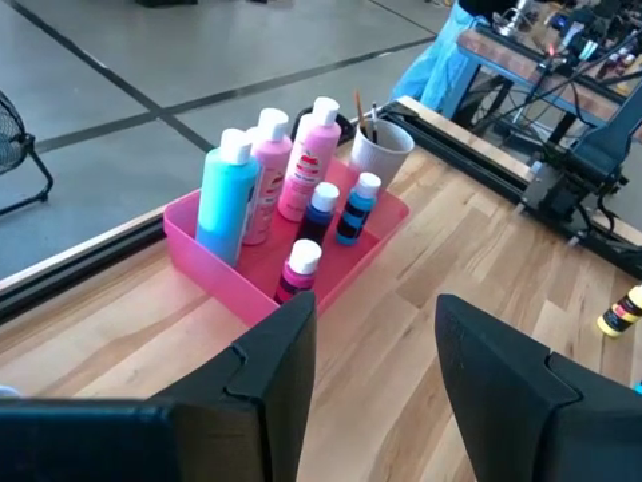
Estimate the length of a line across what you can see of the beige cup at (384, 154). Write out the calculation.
Physical span ≈ 7.4 cm
Opposite edges: (356, 135), (402, 166)
Span in pixels = √((402 - 356)² + (166 - 135)²) = 55 px
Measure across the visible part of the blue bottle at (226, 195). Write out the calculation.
Physical span ≈ 4.9 cm
Opposite edges: (201, 191), (253, 201)
Span in pixels = √((253 - 201)² + (201 - 191)²) = 53 px
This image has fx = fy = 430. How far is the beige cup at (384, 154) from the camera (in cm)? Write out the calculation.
Distance = focal length × physical span / span in pixels = 430 × 7.4 / 55 = 57.9 cm
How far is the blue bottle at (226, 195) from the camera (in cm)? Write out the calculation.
Distance = focal length × physical span / span in pixels = 430 × 4.9 / 53 = 39.8 cm
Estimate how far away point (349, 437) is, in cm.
39.2
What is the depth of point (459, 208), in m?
0.729
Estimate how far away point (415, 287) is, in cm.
55.9
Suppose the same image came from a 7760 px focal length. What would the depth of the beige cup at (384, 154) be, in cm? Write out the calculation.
Distance = focal length × physical span / span in pixels = 7760 × 7.4 / 55 = 1044.1 cm
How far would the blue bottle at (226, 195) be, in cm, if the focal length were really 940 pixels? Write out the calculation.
Distance = focal length × physical span / span in pixels = 940 × 4.9 / 53 = 86.9 cm
